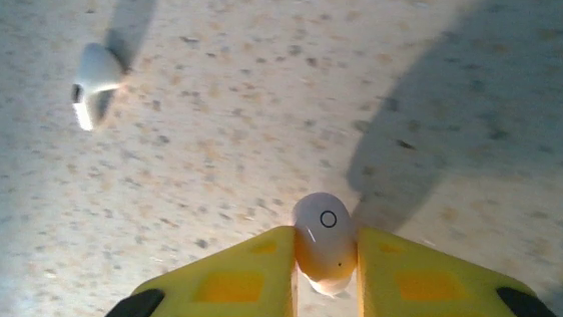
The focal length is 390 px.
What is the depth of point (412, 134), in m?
0.095
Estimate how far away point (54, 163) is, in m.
0.160
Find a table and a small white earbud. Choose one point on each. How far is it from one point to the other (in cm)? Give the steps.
Table: at (421, 9), depth ~ 9.0 cm
Small white earbud: at (323, 238), depth ~ 8.9 cm
Offset in the image plane ~ 5.7 cm
Depth offset = 9.0 - 8.9 = 0.1 cm
Straight-line distance = sqrt(offset in the image plane**2 + depth offset**2) = sqrt(5.7**2 + 0.1**2) = 5.7 cm
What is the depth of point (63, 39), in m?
0.147
